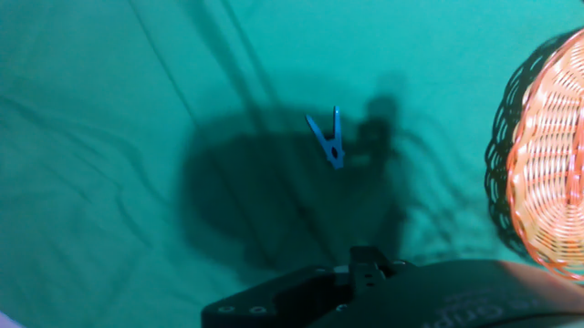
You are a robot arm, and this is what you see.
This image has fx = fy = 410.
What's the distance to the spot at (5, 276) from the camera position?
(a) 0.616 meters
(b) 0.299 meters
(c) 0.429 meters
c
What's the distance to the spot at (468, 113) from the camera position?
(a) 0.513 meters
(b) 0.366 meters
b
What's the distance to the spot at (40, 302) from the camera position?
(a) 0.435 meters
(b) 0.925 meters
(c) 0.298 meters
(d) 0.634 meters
a
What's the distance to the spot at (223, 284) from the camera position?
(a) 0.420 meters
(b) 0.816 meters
a
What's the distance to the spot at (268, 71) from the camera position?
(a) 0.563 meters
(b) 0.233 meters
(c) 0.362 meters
c
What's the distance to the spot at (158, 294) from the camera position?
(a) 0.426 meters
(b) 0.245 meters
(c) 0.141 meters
a
